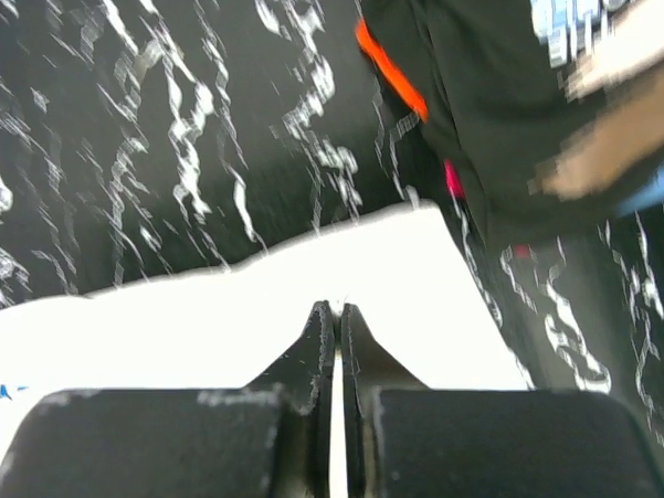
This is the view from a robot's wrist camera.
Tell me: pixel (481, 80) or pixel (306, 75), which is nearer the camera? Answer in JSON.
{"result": "pixel (481, 80)"}
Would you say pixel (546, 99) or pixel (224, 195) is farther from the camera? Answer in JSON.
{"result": "pixel (224, 195)"}
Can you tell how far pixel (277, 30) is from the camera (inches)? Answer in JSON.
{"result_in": 15}
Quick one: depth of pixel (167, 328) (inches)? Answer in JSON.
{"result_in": 15}
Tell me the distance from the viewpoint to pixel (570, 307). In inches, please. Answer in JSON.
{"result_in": 13}
